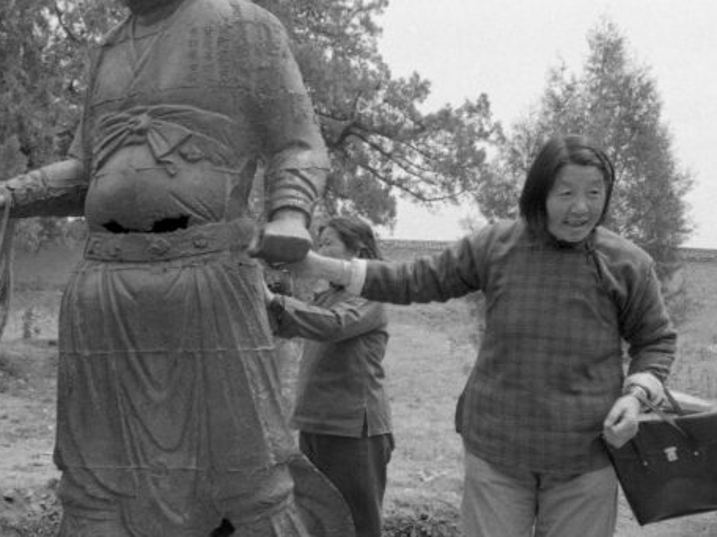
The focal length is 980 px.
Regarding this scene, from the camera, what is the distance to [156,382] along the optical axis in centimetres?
307

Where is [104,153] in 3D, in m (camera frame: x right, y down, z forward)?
(-0.83, -0.38, 3.13)

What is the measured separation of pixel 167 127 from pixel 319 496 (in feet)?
4.49

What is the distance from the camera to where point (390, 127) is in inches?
494

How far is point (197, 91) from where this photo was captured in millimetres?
3109

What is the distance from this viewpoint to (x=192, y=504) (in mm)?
3133

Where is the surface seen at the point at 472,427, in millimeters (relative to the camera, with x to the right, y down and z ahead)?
(355, 510, 3200)

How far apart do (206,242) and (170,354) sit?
1.23 ft

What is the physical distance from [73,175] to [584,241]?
171 cm

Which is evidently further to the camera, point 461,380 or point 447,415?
point 461,380

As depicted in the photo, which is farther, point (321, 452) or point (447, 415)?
point (447, 415)

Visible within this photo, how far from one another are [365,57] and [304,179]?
9658 millimetres

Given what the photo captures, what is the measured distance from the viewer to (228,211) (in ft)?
10.4

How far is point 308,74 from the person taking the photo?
11.7 metres

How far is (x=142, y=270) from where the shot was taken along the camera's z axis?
3.06 m

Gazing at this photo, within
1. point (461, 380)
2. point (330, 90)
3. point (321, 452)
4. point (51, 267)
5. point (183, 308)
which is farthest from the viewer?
point (51, 267)

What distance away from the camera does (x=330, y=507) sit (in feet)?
11.2

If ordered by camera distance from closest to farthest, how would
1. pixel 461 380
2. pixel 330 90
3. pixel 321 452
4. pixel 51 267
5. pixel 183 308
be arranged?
1. pixel 183 308
2. pixel 321 452
3. pixel 330 90
4. pixel 461 380
5. pixel 51 267

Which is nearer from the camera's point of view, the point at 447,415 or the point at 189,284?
the point at 189,284

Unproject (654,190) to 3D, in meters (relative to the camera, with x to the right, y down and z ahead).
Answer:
(5.53, -1.46, 19.76)

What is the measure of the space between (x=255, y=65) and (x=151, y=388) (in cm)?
110

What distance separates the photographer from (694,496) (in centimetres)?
307

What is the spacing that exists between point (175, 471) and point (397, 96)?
9.83 meters
